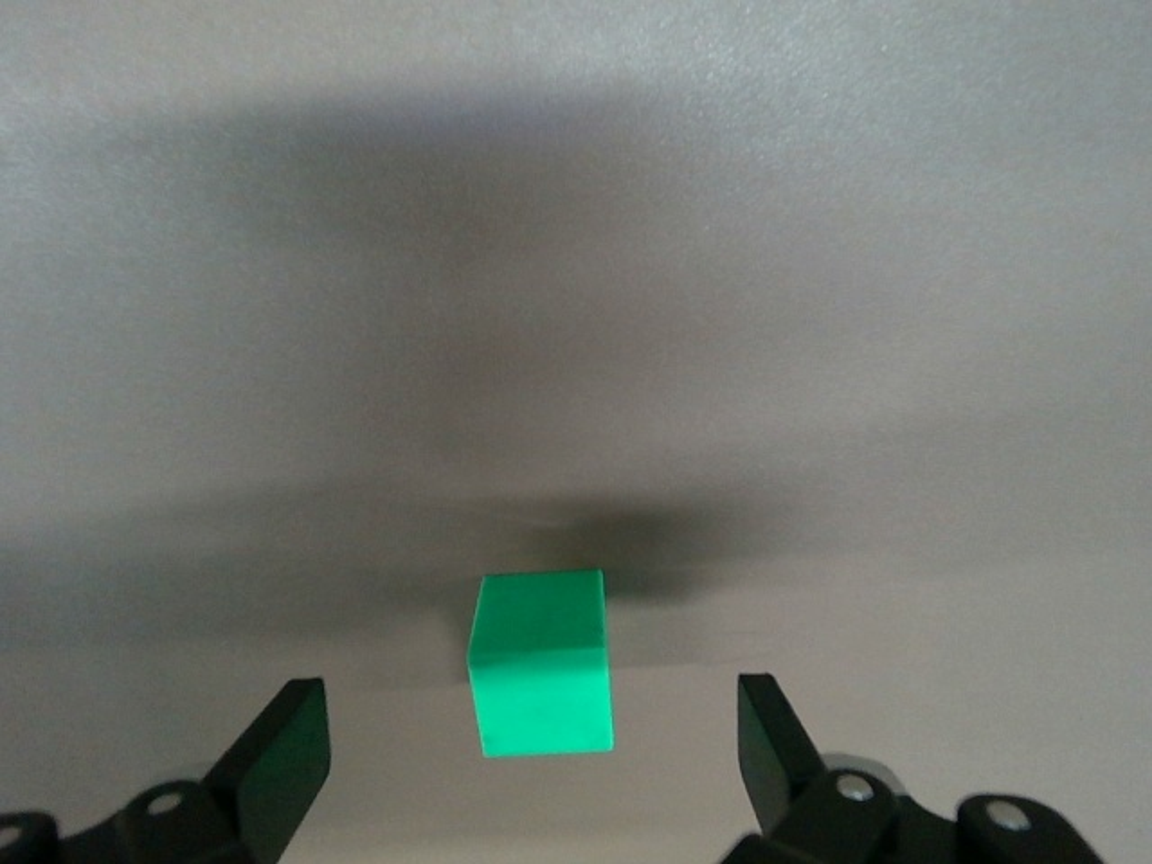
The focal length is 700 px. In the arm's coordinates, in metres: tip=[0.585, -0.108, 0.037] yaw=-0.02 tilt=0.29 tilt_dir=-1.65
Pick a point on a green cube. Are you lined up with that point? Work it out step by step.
Green cube: pixel (537, 648)
Where the gripper would land: (539, 631)
Gap right in the image ~ 0.000 m
Gap up in the image ~ -0.002 m
Image right, in the arm's axes = (cos(yaw), sin(yaw)) = (cos(-0.02), sin(-0.02)) = (1.000, -0.020)
Image up, in the arm's axes = (-sin(yaw), cos(yaw)) = (0.020, 1.000)
Move = gap right * image right + gap up * image up = 0.000 * (1.000, -0.020) + (-0.002) * (0.020, 1.000) = (0.000, -0.002) m
New position = tip + move = (0.585, -0.108) + (0.000, -0.002) = (0.585, -0.110) m
Length of the move = sqrt(0.000**2 + (-0.002)**2) = 0.002 m
Lined up (within 0.02 m)? 0.002 < 0.02, so yes
